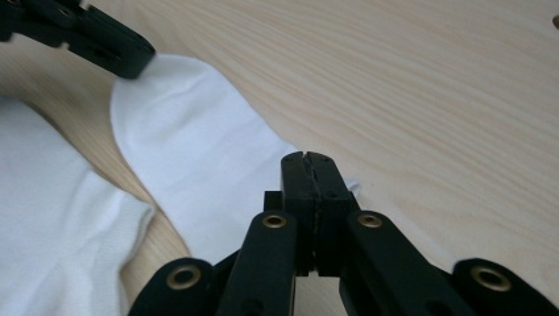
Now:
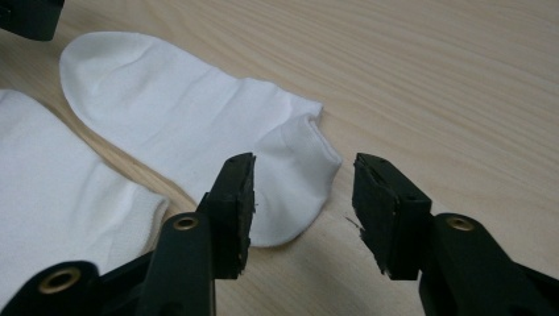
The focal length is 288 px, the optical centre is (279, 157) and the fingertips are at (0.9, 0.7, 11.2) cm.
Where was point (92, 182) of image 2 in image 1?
[83, 188]
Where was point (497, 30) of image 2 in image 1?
[471, 56]
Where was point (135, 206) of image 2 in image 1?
[122, 213]
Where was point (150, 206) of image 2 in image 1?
[137, 214]
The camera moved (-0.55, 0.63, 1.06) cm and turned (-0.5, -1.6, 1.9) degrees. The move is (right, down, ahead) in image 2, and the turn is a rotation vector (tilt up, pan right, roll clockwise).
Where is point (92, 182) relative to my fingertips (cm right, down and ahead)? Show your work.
Match in image 1: (83, 188)
Lens distortion: small
With the camera's turn undone = (83, 188) rotated by (0.5, 1.6, -1.9) degrees = (96, 191)
Parallax in y = 191 - 182 = 9 px, too small to triangulate
Depth by eye ≈ 14.0 cm
Right of the camera = (x - centre x) * depth / focal length = (92 - 279) * 14.0 / 288 = -9.1 cm
Down from the camera = (y - centre y) * depth / focal length = (182 - 157) * 14.0 / 288 = 1.2 cm
From the fingertips = (right, down, depth) - fingertips = (-9.1, 1.2, 14.0) - (0.9, 0.7, 11.2) = (-10.0, 0.5, 2.8) cm
Is that point where the fingertips would close? no
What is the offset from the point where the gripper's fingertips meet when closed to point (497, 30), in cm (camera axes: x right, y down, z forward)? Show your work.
Match in image 1: (471, 56)
Lens distortion: small
With the camera's turn undone = (471, 56) rotated by (0.5, 1.6, -1.9) degrees = (480, 45)
Parallax in x = 480 - 497 = -17 px
Pixels from centre = 480 - 279 = 201 px
Depth = (focal length * move right - pixels from centre * move ahead) / parallax = (288 * (-0.55) - 201 * 1.06) / (-17) = (-158.4 - 213.06) / (-17) = -371.46 / (-17) = 21.9 cm
Right of the camera ≈ 16.9 cm
Down from the camera ≈ -9.7 cm
From the fingertips = (right, down, depth) - fingertips = (16.9, -9.7, 21.9) - (0.9, 0.7, 11.2) = (16.0, -10.4, 10.7) cm
Is that point where the fingertips would close? no
